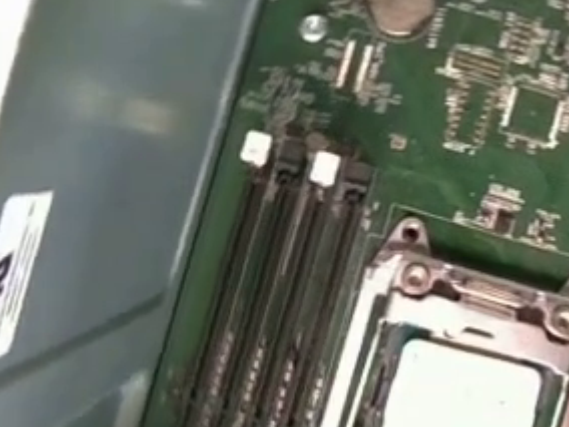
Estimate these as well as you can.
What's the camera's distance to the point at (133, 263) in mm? 208 millimeters
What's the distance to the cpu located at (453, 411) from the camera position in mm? 234 millimeters
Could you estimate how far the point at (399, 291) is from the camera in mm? 237 millimeters
